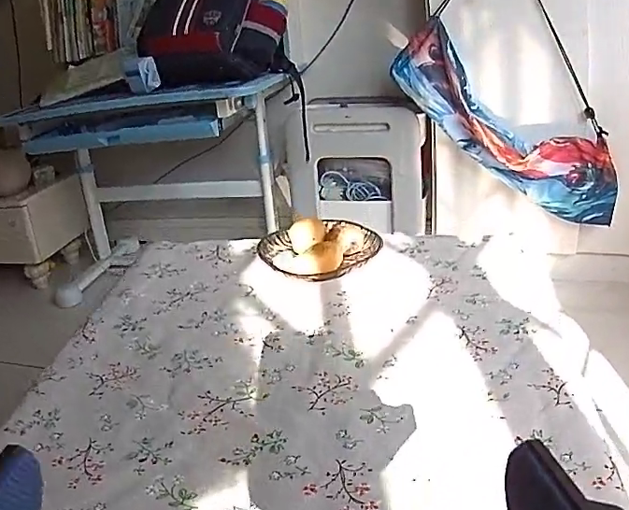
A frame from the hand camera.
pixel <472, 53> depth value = 130.2 cm
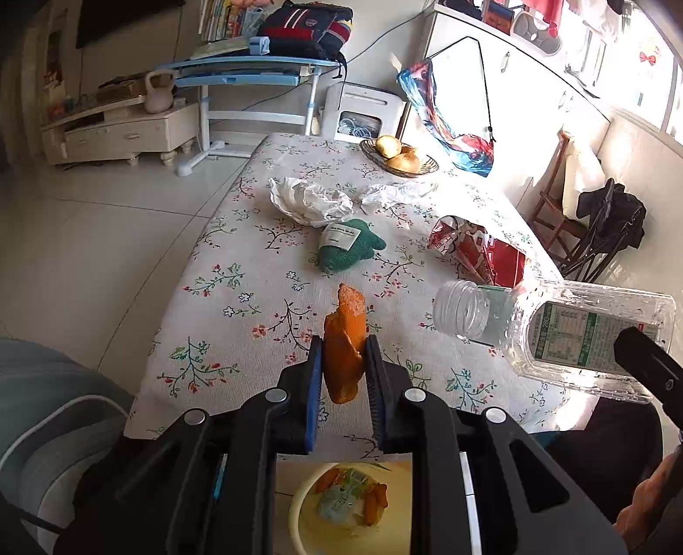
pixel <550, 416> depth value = 17.5 cm
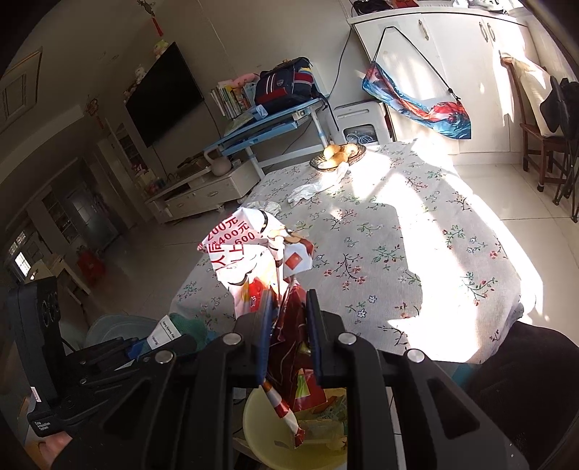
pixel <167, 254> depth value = 180.7 cm
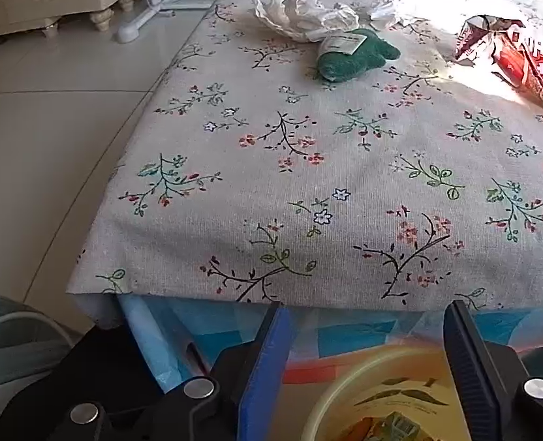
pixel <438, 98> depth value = 27.2 cm
